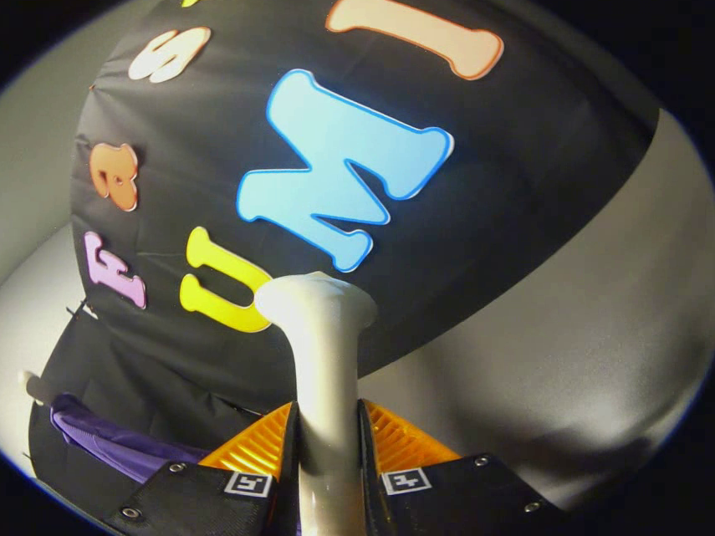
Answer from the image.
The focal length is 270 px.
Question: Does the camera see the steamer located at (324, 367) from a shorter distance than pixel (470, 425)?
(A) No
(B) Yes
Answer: B

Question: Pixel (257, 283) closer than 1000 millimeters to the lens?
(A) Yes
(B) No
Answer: A

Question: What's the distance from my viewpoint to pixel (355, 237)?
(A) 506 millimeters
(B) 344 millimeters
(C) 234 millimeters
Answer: A

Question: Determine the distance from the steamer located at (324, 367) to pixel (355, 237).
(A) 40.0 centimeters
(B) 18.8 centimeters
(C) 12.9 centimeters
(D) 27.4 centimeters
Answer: A

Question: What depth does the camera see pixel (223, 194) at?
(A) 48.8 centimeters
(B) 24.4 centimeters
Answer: A

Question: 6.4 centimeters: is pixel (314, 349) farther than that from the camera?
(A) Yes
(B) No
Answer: A

